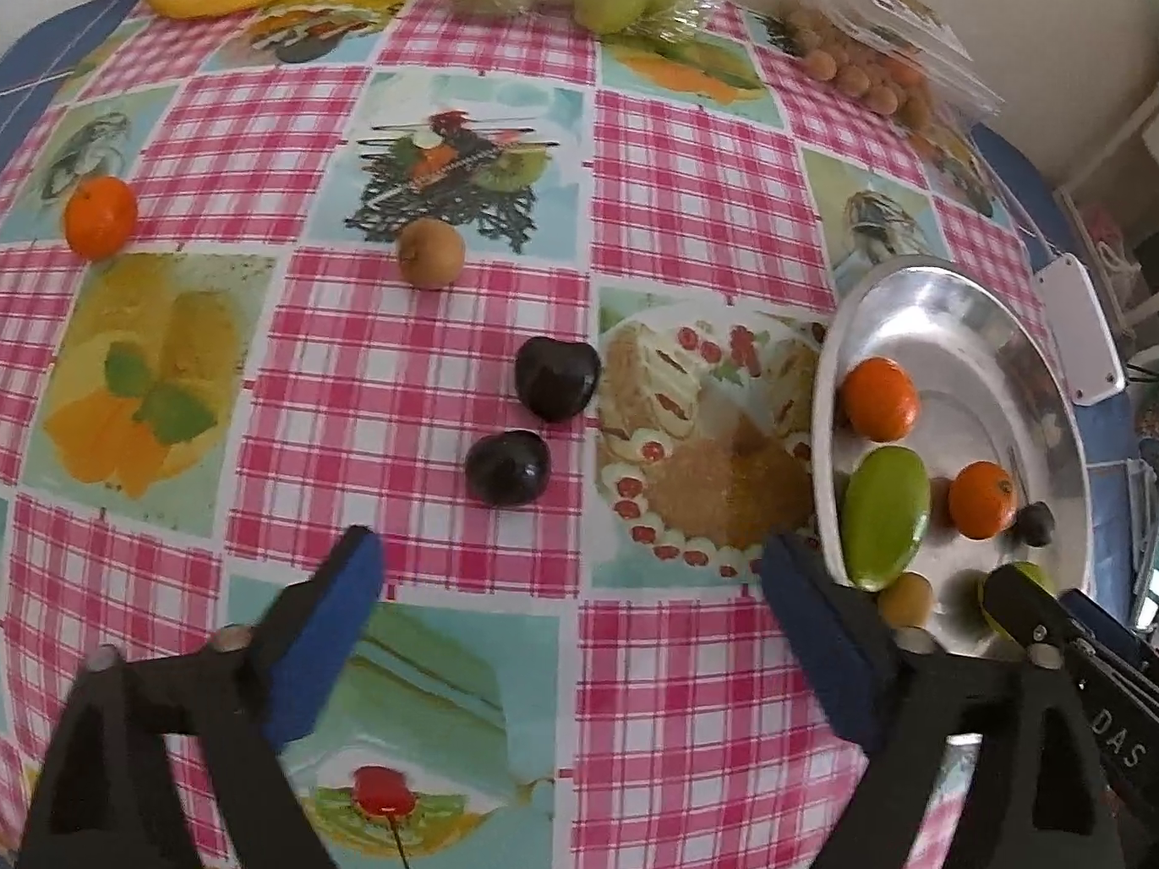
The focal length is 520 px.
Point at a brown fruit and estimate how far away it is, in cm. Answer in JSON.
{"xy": [431, 251], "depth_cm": 16.8}
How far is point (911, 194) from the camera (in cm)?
27.3
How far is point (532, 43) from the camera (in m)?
0.25
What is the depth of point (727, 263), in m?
0.22
